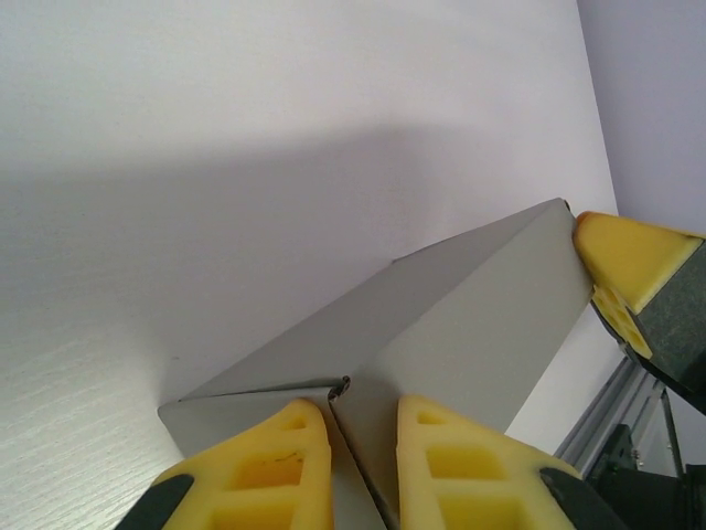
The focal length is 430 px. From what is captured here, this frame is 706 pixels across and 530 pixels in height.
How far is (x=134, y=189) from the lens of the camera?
0.498 ft

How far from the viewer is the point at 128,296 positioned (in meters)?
0.148

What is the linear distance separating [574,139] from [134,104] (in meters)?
0.523

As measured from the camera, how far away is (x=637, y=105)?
58.9 centimetres

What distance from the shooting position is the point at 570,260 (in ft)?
0.589

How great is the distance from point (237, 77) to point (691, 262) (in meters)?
0.187

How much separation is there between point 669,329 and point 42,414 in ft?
0.685

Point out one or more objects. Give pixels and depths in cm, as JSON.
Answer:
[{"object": "box", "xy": [475, 320], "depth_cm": 12.8}]

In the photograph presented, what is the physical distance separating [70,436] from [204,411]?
0.045 metres

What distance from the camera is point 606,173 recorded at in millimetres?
621

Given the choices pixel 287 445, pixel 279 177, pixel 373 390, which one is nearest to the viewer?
pixel 287 445

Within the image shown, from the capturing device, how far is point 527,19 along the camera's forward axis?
0.448 m

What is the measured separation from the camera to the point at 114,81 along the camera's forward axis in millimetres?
150

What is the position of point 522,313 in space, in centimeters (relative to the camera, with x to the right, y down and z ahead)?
(5.8, 1.6, 14.6)

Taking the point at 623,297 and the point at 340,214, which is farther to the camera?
the point at 340,214

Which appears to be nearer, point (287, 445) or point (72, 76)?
point (287, 445)

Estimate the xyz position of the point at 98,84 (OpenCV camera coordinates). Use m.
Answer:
(-0.086, -0.062, 0.147)

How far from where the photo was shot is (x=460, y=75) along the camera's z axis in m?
0.331
